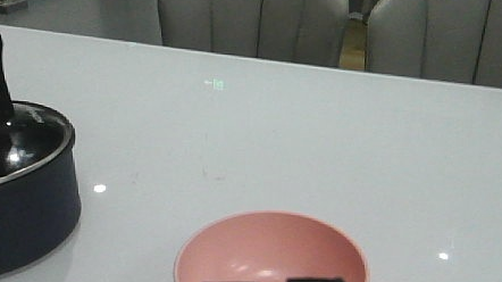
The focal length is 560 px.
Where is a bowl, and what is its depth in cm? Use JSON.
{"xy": [265, 248], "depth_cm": 44.1}
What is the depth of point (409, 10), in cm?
119.7
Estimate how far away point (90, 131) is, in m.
0.698
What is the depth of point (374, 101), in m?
0.796
